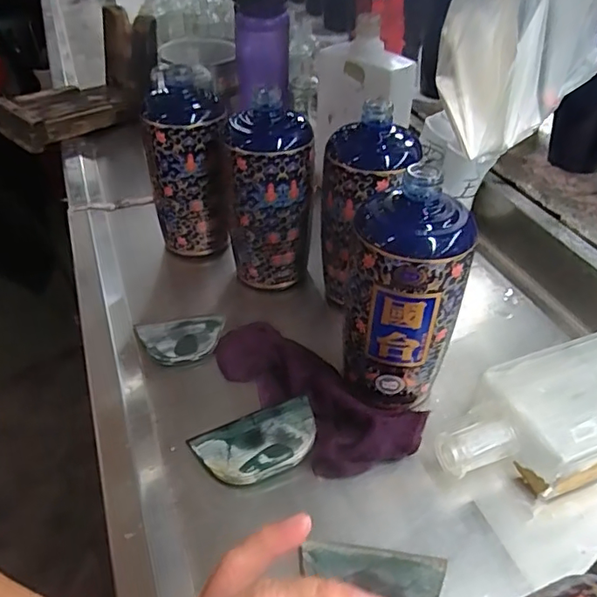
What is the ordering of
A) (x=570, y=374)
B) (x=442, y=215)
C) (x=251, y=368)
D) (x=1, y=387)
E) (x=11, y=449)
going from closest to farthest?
(x=442, y=215) < (x=570, y=374) < (x=251, y=368) < (x=11, y=449) < (x=1, y=387)

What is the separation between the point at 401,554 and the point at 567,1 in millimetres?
446

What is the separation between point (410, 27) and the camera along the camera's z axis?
0.97 m

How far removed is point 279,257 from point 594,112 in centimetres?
43.8

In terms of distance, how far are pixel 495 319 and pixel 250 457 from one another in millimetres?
288

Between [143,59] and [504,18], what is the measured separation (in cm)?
65.5

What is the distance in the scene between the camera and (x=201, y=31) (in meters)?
0.92

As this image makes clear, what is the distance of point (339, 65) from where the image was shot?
0.62 meters

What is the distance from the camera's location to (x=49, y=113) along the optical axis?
2.647 feet

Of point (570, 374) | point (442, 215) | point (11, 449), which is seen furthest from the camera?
point (11, 449)

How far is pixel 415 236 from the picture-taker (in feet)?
1.16

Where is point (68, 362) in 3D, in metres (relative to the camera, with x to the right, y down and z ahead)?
(-0.507, 0.142, 1.209)

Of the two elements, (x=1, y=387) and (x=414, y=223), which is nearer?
(x=414, y=223)

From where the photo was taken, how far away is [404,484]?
390 millimetres

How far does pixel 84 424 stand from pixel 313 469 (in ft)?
2.81

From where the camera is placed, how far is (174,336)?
0.49m

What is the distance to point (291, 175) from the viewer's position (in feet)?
1.57

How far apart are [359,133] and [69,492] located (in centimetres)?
91.9

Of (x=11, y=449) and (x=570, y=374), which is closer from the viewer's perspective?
(x=570, y=374)

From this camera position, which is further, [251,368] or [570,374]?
[251,368]

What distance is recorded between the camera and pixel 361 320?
391 mm

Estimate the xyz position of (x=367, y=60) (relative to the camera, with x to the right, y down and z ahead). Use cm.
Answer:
(7.4, -25.7, 59.3)

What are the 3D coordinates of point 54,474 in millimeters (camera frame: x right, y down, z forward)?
(-472, 341, 1061)
